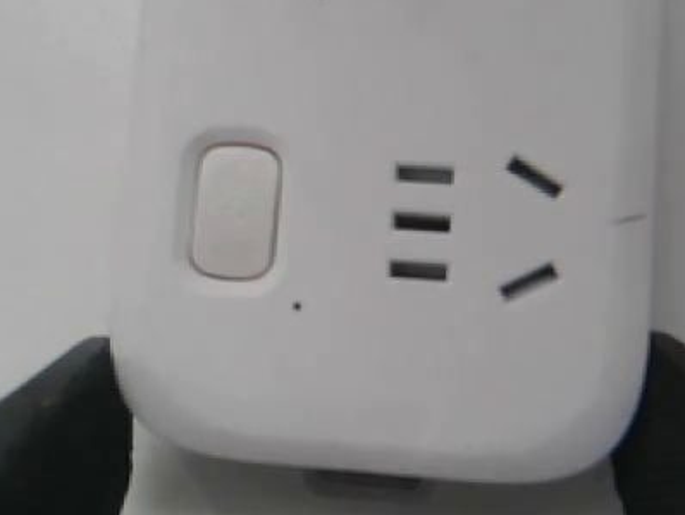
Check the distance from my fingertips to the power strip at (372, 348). About 0.017 m from the power strip at (372, 348).
